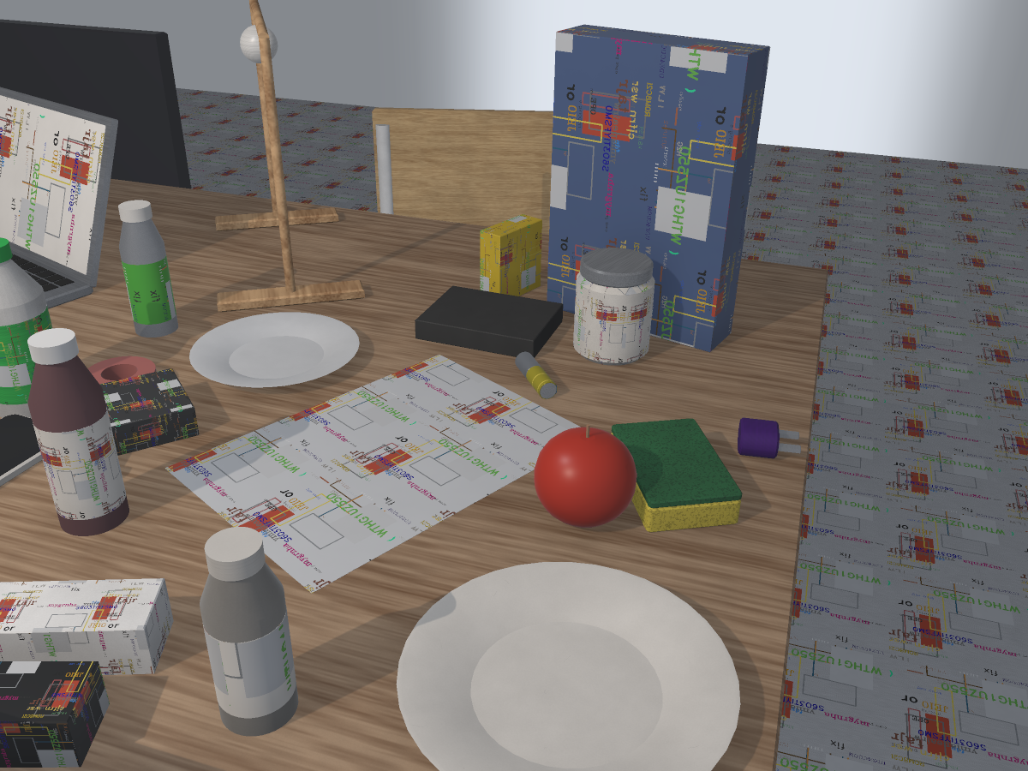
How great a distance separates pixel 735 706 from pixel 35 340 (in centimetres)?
51.1

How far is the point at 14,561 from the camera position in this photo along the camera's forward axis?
686 mm

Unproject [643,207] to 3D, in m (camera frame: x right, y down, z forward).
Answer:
(0.129, -0.177, 0.961)

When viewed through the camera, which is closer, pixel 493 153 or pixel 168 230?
pixel 168 230

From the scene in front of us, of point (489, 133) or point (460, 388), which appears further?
point (489, 133)

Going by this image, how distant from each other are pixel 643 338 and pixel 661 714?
45.6cm

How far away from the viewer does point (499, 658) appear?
1.986ft

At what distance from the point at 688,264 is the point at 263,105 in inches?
23.77

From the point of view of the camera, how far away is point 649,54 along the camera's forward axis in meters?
0.893

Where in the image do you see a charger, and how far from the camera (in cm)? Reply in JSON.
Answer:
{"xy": [763, 439], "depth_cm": 80.3}

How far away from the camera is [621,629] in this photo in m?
0.627

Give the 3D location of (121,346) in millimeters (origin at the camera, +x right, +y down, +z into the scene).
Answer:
(-399, -40, 980)

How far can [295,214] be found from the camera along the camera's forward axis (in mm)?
1299

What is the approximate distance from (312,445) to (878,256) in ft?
10.572

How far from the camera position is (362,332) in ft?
3.330

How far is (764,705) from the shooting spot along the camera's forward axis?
58.0cm

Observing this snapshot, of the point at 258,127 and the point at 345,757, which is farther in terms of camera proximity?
the point at 258,127

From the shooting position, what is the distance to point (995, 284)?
11.105 ft
